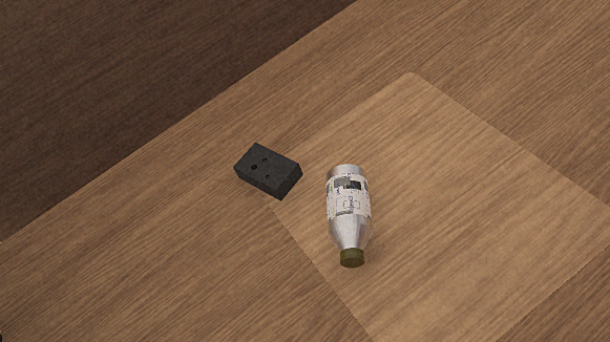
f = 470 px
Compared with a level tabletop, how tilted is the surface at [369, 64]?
around 0°
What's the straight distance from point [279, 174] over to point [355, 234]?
around 6.5 inches
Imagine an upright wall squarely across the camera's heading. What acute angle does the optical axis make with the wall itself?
around 39°
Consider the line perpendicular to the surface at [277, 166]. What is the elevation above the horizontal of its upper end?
around 90°
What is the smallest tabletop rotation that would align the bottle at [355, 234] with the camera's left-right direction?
around 90°
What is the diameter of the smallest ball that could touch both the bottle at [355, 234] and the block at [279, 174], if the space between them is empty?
around 2.1 inches
